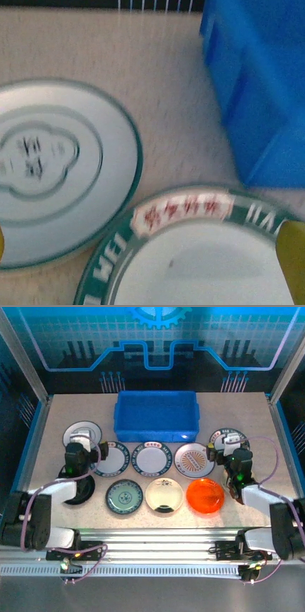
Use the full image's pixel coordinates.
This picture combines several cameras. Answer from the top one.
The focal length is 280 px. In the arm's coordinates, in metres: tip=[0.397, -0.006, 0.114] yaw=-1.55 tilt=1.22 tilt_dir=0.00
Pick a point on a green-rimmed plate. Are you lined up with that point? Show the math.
Green-rimmed plate: at (205, 255)
Spot straight below the gripper: (128, 301)
Error right in the image ≈ 0.052 m
Error up in the image ≈ 0.029 m
Image right, in the arm's axes = (cos(yaw), sin(yaw)) = (cos(-1.55), sin(-1.55)) = (0.021, -1.000)
Image up, in the arm's axes = (-sin(yaw), cos(yaw)) = (1.000, 0.021)
Move = error right * image right + error up * image up = 0.052 * (0.021, -1.000) + 0.029 * (1.000, 0.021) = (0.030, -0.051) m
Target = tip + move = (0.397, -0.006) + (0.030, -0.051) = (0.427, -0.057) m
Length of the move = sqrt(0.030^2 + (-0.051)^2) = 0.059 m
Lined up (within 0.02 m)? 0.059 >= 0.02, so no
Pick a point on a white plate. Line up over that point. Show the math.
White plate: at (25, 170)
Spot straight below the gripper: (128, 301)
Error right in the image ≈ -0.089 m
Error up in the image ≈ 0.095 m
Image right, in the arm's axes = (cos(yaw), sin(yaw)) = (cos(-1.55), sin(-1.55)) = (0.021, -1.000)
Image up, in the arm's axes = (-sin(yaw), cos(yaw)) = (1.000, 0.021)
Move = error right * image right + error up * image up = -0.089 * (0.021, -1.000) + 0.095 * (1.000, 0.021) = (0.093, 0.091) m
Target = tip + move = (0.397, -0.006) + (0.093, 0.091) = (0.490, 0.085) m
Length of the move = sqrt(0.093^2 + 0.091^2) = 0.130 m
Lined up before moving (within 0.02 m)? 0.130 >= 0.02, so no
